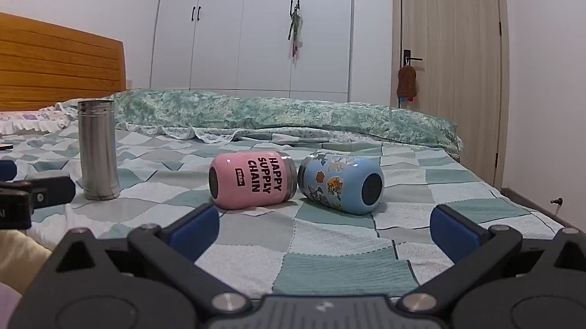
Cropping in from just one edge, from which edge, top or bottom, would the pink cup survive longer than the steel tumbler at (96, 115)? Top.
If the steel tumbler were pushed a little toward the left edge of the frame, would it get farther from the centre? Yes.
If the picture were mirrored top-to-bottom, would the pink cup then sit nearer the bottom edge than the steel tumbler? No.
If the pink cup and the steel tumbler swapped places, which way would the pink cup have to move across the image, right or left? Left.
